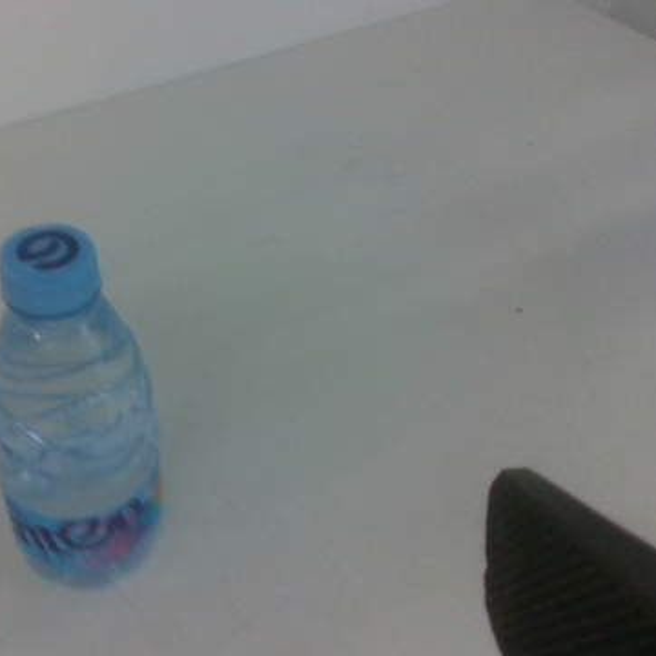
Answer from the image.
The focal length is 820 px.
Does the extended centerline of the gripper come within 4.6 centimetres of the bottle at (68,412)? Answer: No.
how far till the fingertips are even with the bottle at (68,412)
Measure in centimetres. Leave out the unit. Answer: 16.4
